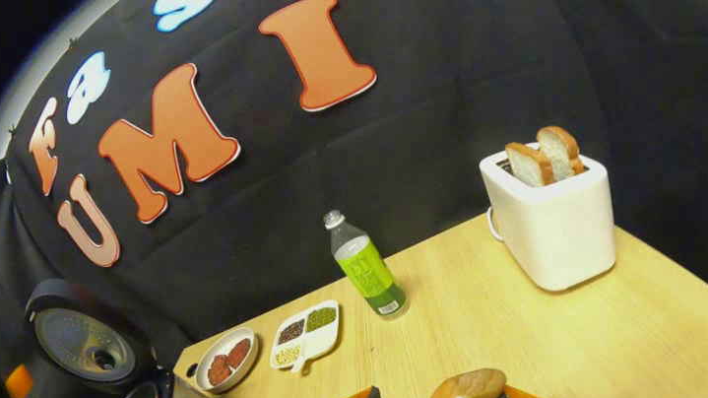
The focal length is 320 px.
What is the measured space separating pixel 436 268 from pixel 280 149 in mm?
426

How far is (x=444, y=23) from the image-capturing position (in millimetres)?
562

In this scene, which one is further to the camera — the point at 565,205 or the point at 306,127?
the point at 306,127

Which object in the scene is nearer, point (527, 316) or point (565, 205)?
point (565, 205)

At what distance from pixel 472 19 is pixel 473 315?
66.6cm

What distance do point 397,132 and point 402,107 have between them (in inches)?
2.37

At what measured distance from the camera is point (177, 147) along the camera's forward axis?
661 mm

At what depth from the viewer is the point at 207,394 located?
52.0cm

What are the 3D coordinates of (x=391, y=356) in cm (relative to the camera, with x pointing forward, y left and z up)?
(38.7, -4.4, -24.7)

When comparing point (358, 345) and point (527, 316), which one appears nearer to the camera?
point (527, 316)

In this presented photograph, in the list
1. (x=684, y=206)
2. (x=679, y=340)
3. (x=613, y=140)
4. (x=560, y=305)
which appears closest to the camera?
(x=679, y=340)

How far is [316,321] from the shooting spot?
55.8cm

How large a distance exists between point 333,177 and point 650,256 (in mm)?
606

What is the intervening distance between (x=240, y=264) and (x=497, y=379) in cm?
74.5

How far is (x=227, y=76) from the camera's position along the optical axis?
0.614m

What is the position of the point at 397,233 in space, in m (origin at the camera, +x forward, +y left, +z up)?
(0.708, -0.098, -0.090)

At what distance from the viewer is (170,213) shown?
2.347 feet

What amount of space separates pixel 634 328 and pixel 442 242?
43.5 centimetres

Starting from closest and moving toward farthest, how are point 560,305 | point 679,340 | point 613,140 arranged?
1. point 679,340
2. point 560,305
3. point 613,140

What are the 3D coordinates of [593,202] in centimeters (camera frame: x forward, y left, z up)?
(26.9, -25.3, 0.7)

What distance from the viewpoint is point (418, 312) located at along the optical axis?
1.484 ft

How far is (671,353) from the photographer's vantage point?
0.148 metres

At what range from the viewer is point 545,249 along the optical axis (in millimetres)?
306
